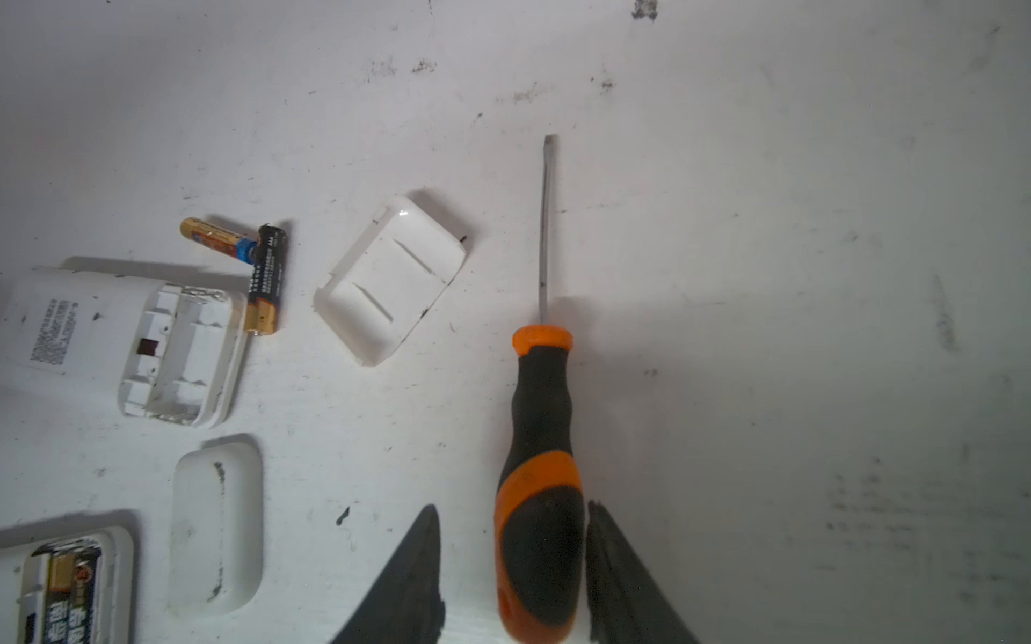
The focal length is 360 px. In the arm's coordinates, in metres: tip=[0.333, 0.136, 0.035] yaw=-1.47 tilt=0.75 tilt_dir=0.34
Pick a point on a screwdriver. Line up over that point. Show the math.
Screwdriver: at (541, 446)
Where the gripper would land: (513, 519)
Offset right in the image ≈ 0.008 m
Offset up in the image ≈ 0.017 m
Image right, in the arm's axes = (cos(yaw), sin(yaw)) = (cos(-1.47), sin(-1.47)) = (0.101, -0.995)
Image up, in the arm's axes = (-sin(yaw), cos(yaw)) = (0.995, 0.101)
Move = offset right × image right + offset up × image up = 0.008 × (0.101, -0.995) + 0.017 × (0.995, 0.101) = (0.018, -0.006) m
Goal = tip + move = (0.333, 0.136) + (0.018, -0.006) = (0.351, 0.130) m
Length of the move = √(0.018² + (-0.006)²) = 0.019 m
Lined up before moving (within 0.02 m)? 0.019 < 0.02, so yes
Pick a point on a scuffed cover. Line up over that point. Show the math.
Scuffed cover: at (216, 524)
Where the gripper would land: (513, 519)
Offset right in the image ≈ -0.111 m
Offset up in the image ≈ -0.009 m
Image right, in the arm's axes = (cos(yaw), sin(yaw)) = (cos(-1.47), sin(-1.47)) = (0.101, -0.995)
Image up, in the arm's axes = (-sin(yaw), cos(yaw)) = (0.995, 0.101)
Move = offset right × image right + offset up × image up = -0.111 × (0.101, -0.995) + (-0.009) × (0.995, 0.101) = (-0.020, 0.110) m
Goal = tip + move = (0.333, 0.136) + (-0.020, 0.110) = (0.313, 0.246) m
Length of the move = √((-0.020)² + 0.110²) = 0.112 m
Lined up before moving (within 0.02 m)? 0.112 ≥ 0.02, so no
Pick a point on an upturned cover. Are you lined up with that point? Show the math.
Upturned cover: at (390, 280)
Where the gripper would land: (513, 519)
Offset right in the image ≈ -0.052 m
Offset up in the image ≈ 0.075 m
Image right, in the arm's axes = (cos(yaw), sin(yaw)) = (cos(-1.47), sin(-1.47)) = (0.101, -0.995)
Image up, in the arm's axes = (-sin(yaw), cos(yaw)) = (0.995, 0.101)
Move = offset right × image right + offset up × image up = -0.052 × (0.101, -0.995) + 0.075 × (0.995, 0.101) = (0.069, 0.059) m
Goal = tip + move = (0.333, 0.136) + (0.069, 0.059) = (0.402, 0.195) m
Length of the move = √(0.069² + 0.059²) = 0.091 m
Lined up (within 0.02 m)? 0.091 ≥ 0.02, so no
